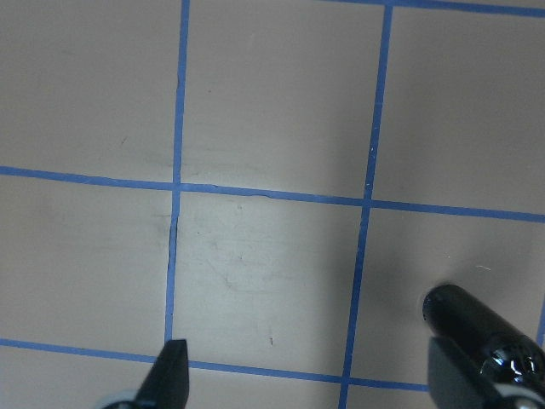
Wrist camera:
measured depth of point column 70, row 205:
20.0 inches
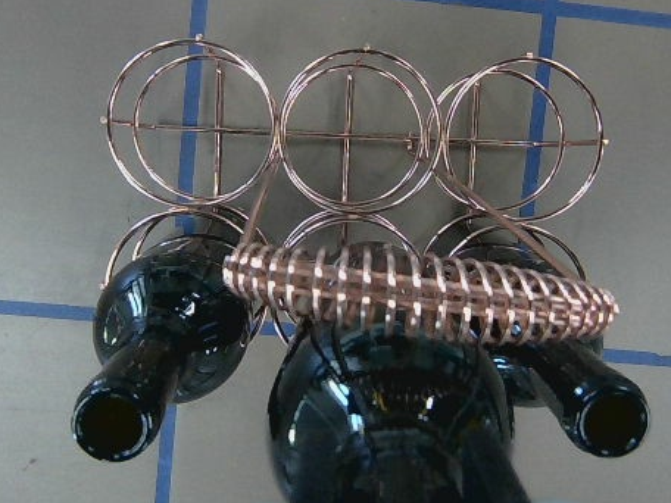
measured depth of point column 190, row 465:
19.6 inches
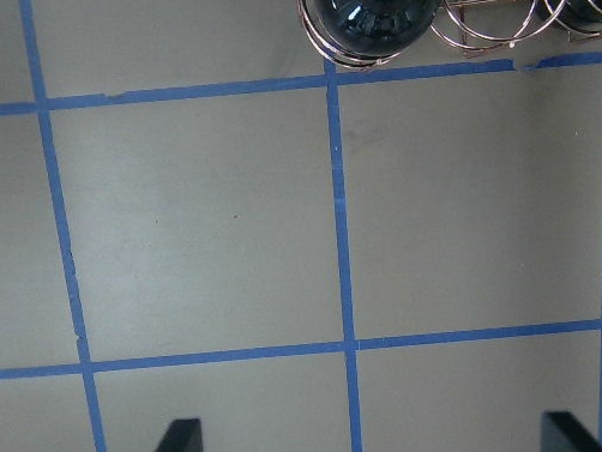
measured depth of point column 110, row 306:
20.2 inches
